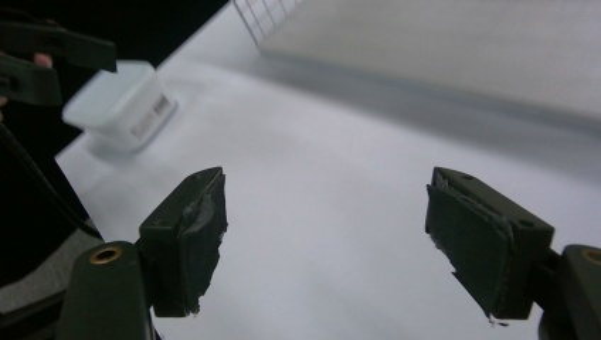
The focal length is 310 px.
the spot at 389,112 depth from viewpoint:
29.1 cm.
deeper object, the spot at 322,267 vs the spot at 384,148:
The spot at 384,148.
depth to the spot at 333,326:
20.7 cm.
